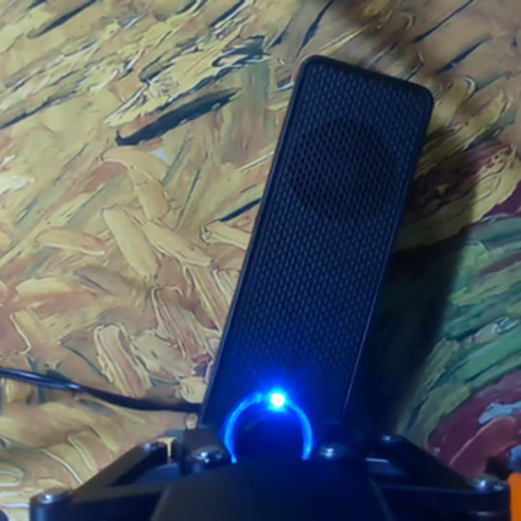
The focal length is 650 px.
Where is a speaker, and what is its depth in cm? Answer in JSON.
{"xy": [353, 135], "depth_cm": 26.9}
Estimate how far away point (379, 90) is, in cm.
27.0
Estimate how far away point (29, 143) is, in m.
0.324
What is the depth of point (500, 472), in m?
0.315
